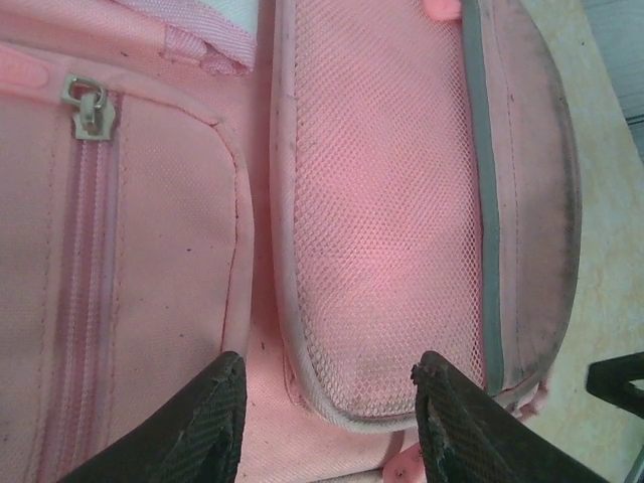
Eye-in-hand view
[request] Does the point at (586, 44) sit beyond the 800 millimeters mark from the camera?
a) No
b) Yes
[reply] a)
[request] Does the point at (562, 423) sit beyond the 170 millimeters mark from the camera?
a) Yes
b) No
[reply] a)
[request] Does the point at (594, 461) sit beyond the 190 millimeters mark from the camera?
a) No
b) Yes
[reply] b)
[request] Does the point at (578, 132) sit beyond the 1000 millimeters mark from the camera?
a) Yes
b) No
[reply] b)
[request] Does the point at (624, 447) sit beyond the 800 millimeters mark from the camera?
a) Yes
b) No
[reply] b)
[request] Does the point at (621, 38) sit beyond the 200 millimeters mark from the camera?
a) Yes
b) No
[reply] a)
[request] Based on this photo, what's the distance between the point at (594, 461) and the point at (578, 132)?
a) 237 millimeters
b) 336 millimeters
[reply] b)
